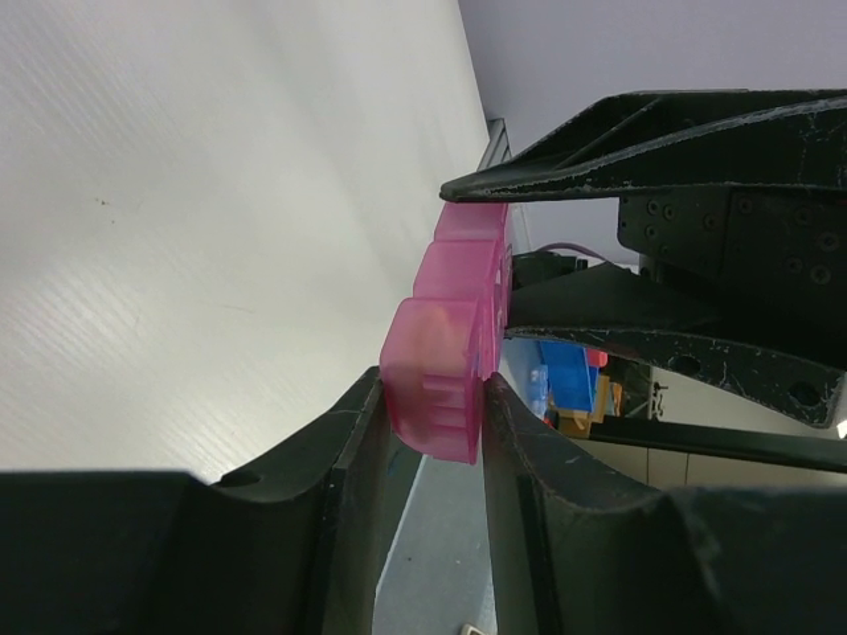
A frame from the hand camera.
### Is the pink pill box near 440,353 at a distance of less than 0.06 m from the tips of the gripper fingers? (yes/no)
yes

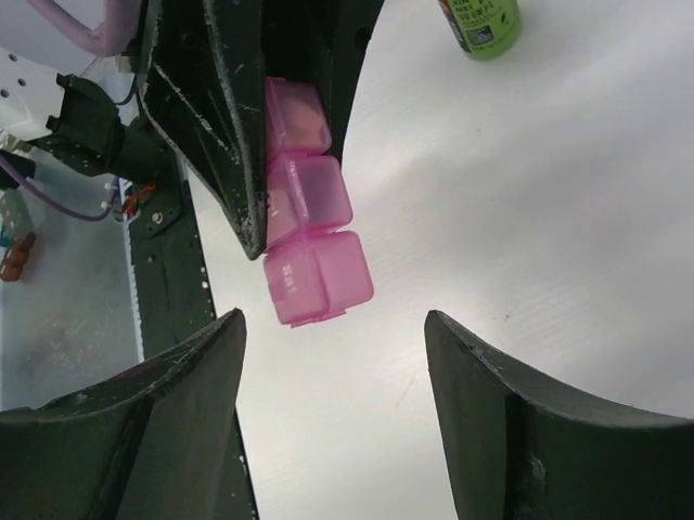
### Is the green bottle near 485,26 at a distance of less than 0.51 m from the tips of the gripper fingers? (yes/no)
yes

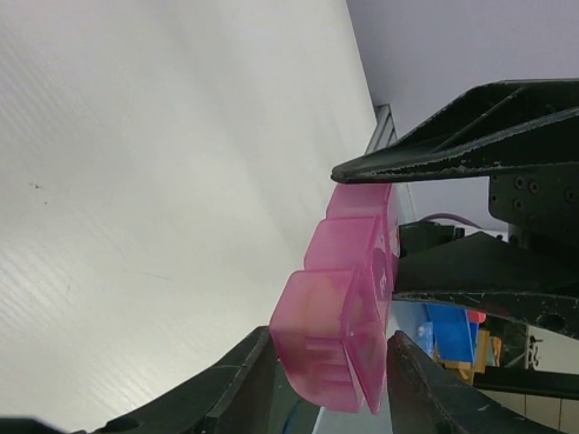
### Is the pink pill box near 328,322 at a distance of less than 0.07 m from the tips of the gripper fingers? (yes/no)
yes

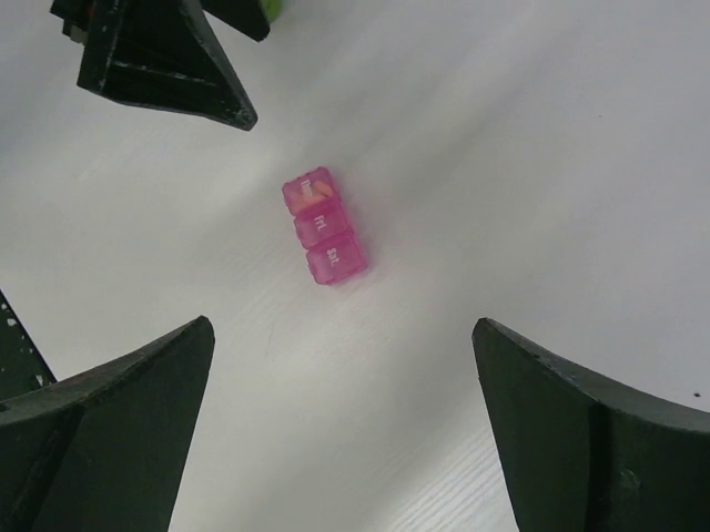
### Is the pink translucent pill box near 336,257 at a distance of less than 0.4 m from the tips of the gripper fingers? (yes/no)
yes

